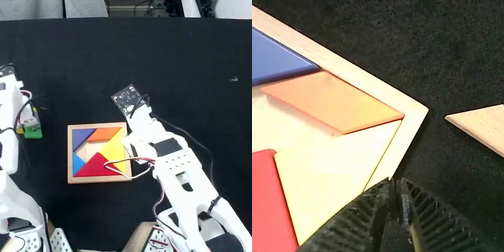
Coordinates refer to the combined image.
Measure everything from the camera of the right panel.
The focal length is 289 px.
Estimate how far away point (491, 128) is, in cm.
16.9
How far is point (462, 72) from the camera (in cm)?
17.5
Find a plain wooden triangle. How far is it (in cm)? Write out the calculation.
Position in the image: (486, 128)
Endpoints: (479, 141), (503, 105)
Span in the image = √((503 - 479)² + (141 - 105)²) = 43 px
Physical span ≈ 2.5 cm
Depth = focal length · physical span / span in the image = 289 · 2.5 / 43 = 16.8 cm
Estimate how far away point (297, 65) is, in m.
0.157
